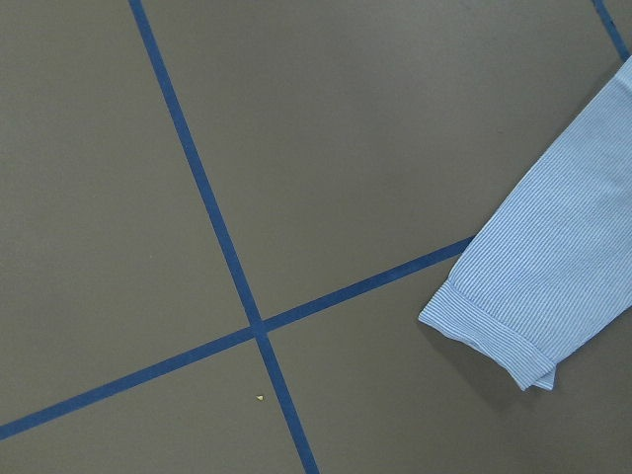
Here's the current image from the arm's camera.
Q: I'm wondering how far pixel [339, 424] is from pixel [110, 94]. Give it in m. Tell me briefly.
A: Straight line: 0.331 meters.
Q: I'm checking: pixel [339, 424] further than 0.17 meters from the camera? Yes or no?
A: yes
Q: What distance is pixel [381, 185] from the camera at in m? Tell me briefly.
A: 0.390 meters.
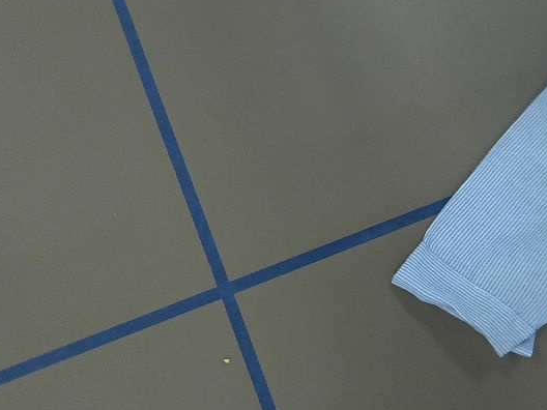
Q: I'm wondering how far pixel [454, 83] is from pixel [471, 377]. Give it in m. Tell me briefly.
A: Straight line: 0.238 meters.
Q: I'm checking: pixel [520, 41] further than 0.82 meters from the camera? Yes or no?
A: no
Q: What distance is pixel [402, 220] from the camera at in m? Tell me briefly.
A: 0.386 meters.
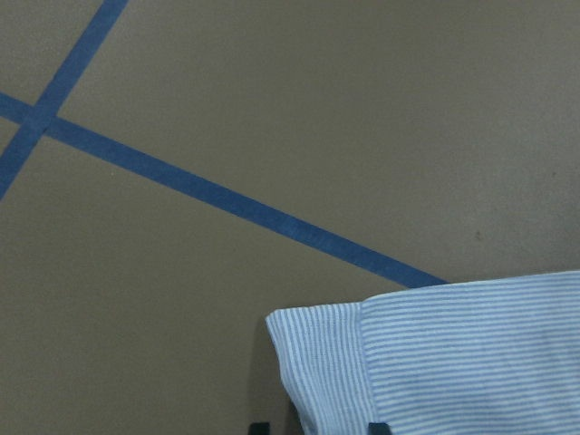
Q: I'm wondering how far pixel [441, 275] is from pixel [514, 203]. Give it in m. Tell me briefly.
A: Straight line: 0.056 meters.
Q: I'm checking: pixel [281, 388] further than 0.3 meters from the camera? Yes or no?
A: no
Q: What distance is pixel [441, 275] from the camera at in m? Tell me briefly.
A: 0.193 meters.
